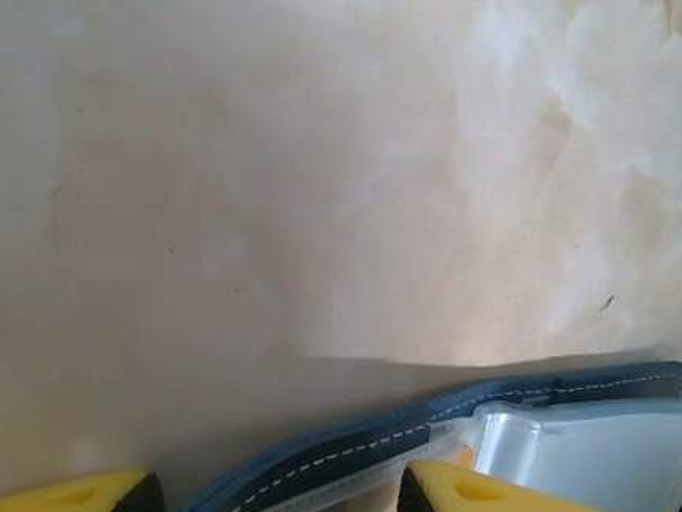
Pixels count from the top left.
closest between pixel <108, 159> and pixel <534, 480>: pixel <108, 159>
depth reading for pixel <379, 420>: 4.0 inches
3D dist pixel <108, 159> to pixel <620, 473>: 4.9 inches
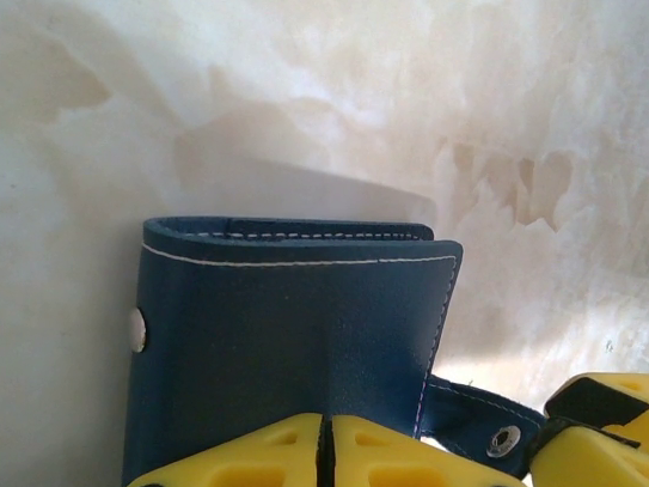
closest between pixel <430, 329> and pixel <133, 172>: pixel <133, 172>
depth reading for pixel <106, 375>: 3.0 inches
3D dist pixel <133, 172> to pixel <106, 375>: 1.3 inches
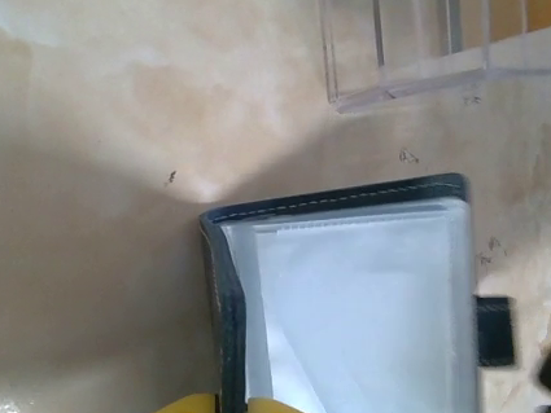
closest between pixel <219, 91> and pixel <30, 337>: pixel <30, 337>
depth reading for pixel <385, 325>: 5.7 inches
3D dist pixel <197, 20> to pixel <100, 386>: 4.0 inches
